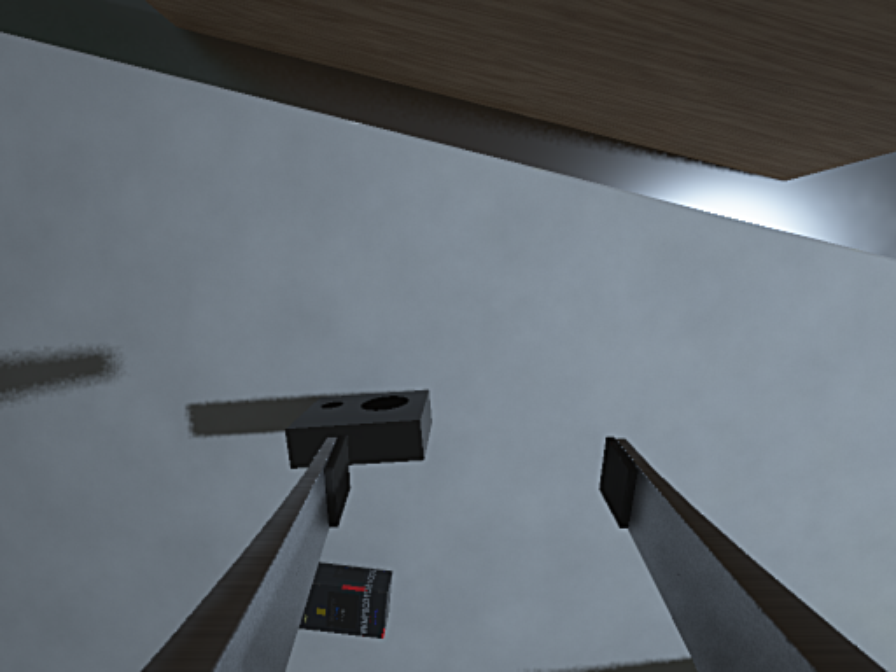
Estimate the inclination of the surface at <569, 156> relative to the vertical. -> 90 degrees
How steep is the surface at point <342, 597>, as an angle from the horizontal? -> 1 degree
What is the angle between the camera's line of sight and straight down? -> 9 degrees
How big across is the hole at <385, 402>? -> 3 cm
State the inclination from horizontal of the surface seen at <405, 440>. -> 0 degrees
